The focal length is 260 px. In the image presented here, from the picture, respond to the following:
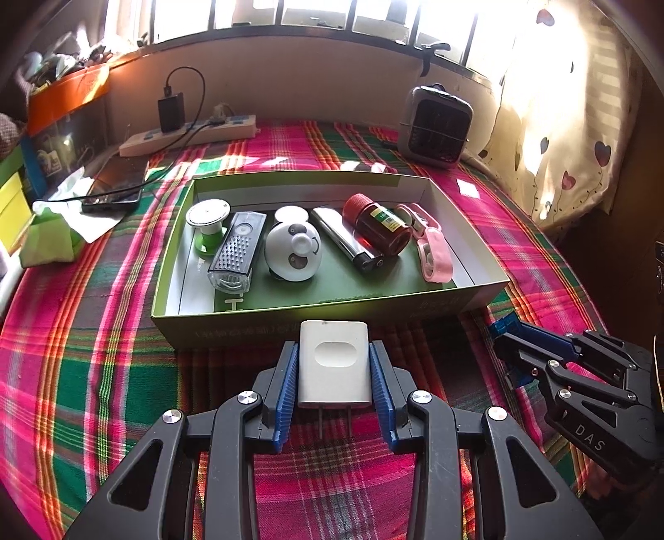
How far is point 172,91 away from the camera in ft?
1.115

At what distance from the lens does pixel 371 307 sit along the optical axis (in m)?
0.138

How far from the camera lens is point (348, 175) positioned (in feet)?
0.757

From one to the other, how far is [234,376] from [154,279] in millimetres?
104

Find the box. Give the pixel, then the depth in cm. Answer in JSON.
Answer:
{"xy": [290, 322], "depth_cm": 13.1}

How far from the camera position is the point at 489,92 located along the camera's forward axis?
1.364ft

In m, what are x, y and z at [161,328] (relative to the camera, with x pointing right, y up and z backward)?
(-0.090, -0.024, -0.113)

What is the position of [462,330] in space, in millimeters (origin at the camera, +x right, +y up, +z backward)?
(99, -36, -173)

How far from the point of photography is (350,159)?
0.341m

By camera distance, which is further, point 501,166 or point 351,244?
point 501,166

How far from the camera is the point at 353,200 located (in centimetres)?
20.8

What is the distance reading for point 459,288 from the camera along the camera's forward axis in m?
0.149

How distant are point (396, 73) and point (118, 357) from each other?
63.3 centimetres

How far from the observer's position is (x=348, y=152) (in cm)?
36.1

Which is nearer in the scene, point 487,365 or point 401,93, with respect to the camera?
point 487,365

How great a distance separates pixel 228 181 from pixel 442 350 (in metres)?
0.223

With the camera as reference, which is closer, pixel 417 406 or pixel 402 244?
pixel 417 406
